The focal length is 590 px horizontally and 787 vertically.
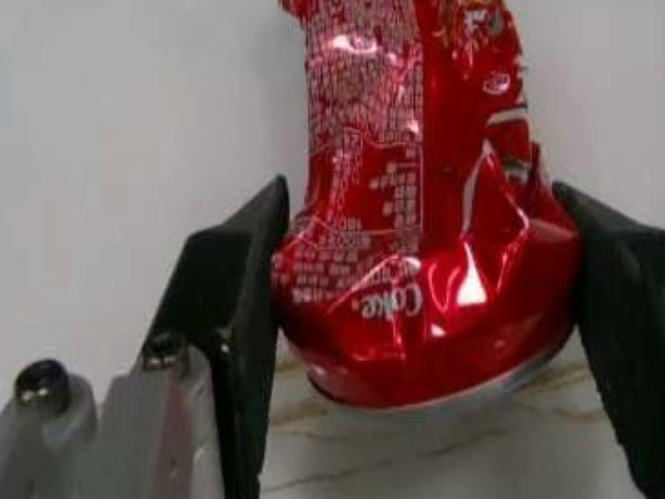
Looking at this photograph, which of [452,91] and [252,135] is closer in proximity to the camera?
[452,91]

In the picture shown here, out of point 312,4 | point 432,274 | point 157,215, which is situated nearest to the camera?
point 432,274

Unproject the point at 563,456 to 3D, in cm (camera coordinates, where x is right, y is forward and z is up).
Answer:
(4.7, 12.0, -3.2)

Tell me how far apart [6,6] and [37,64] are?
0.044 meters

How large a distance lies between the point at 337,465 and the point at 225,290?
0.046 meters

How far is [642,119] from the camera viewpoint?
0.157 meters

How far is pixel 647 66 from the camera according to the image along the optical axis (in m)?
0.167

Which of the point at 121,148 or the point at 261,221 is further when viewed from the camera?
the point at 121,148

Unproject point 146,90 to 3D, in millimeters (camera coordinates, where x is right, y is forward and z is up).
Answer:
(-63, 200, 41)

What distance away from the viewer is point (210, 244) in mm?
110

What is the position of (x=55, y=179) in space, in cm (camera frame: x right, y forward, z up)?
(-8.6, 18.5, 1.7)

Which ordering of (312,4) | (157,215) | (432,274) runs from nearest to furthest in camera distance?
1. (432,274)
2. (312,4)
3. (157,215)

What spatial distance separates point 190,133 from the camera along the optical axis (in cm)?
18.5

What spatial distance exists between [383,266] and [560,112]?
85 mm

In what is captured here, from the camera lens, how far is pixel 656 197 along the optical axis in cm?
14.4

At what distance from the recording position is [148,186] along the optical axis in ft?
0.580

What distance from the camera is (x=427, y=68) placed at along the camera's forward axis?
11.8 centimetres

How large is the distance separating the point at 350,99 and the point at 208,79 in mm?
93

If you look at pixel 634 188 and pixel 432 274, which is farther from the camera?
pixel 634 188

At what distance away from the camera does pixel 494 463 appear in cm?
12.2

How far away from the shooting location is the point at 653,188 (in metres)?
0.145

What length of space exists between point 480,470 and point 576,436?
2.1 centimetres

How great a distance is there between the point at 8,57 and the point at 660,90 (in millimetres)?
227
